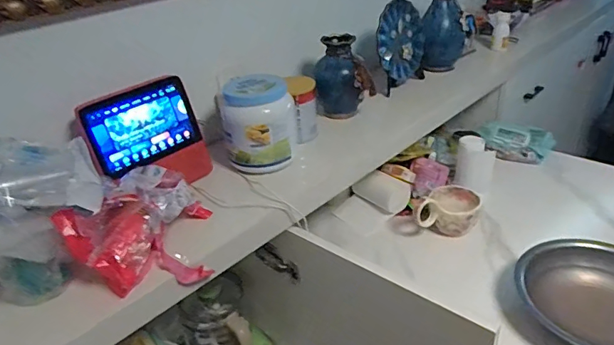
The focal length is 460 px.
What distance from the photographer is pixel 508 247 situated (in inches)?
41.84

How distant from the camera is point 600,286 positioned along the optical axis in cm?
88.6

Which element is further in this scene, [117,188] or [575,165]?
[575,165]

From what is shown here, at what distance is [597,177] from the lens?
121.7 cm

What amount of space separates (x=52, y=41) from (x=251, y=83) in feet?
1.139

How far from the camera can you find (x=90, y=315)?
609 millimetres

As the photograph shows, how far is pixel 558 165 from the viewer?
4.339 ft

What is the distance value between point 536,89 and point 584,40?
2.104 feet

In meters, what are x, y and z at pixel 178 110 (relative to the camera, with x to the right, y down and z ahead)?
(-0.247, -0.118, 0.868)

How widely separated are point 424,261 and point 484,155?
37.4 centimetres

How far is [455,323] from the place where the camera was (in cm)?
111.2

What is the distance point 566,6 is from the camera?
2.138m

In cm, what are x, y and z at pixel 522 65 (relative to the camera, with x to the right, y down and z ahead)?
(72.4, -36.1, 155.2)

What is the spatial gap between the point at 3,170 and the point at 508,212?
1.073 m

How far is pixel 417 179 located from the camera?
45.44 inches

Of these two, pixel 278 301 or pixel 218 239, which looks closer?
pixel 218 239

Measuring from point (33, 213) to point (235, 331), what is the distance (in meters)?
0.496

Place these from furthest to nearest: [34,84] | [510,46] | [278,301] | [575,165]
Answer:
[510,46] → [575,165] → [278,301] → [34,84]

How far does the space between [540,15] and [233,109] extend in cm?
175.6

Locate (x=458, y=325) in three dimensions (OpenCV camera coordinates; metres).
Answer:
(0.359, 0.363, 1.108)

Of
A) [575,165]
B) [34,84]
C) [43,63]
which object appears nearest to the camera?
[43,63]

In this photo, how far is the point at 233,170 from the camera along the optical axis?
874 millimetres

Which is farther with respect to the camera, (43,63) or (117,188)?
(43,63)
